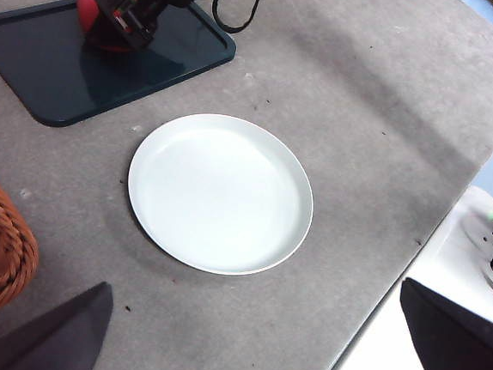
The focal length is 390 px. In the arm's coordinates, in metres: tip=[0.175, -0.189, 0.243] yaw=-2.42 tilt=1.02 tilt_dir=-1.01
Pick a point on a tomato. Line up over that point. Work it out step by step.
Tomato: at (87, 11)
Spot straight below the gripper: below the picture
Error right in the picture ~ -0.150 m
Error up in the picture ~ 0.355 m
Picture right, in the arm's axes = (cos(yaw), sin(yaw)) = (cos(-2.42), sin(-2.42)) = (-0.751, -0.661)
Picture up, in the arm's axes = (-sin(yaw), cos(yaw)) = (0.661, -0.751)
Move = error right * picture right + error up * picture up = -0.150 * (-0.751, -0.661) + 0.355 * (0.661, -0.751) = (0.347, -0.167) m
Target = tip + move = (0.175, -0.189) + (0.347, -0.167) = (0.522, -0.356) m
Length of the move = sqrt(0.347**2 + (-0.167)**2) = 0.385 m
Lined up to begin with (within 0.02 m)? 0.385 >= 0.02, so no
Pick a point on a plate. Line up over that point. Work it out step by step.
Plate: at (219, 192)
Spot straight below the gripper: below the picture
Error right in the picture ~ 0.012 m
Error up in the picture ~ 0.196 m
Picture right, in the arm's axes = (cos(yaw), sin(yaw)) = (cos(-2.42), sin(-2.42)) = (-0.751, -0.661)
Picture up, in the arm's axes = (-sin(yaw), cos(yaw)) = (0.661, -0.751)
Move = error right * picture right + error up * picture up = 0.012 * (-0.751, -0.661) + 0.196 * (0.661, -0.751) = (0.121, -0.155) m
Target = tip + move = (0.175, -0.189) + (0.121, -0.155) = (0.296, -0.344) m
Length of the move = sqrt(0.121**2 + (-0.155)**2) = 0.197 m
Lined up to begin with (within 0.02 m)? 0.197 >= 0.02, so no
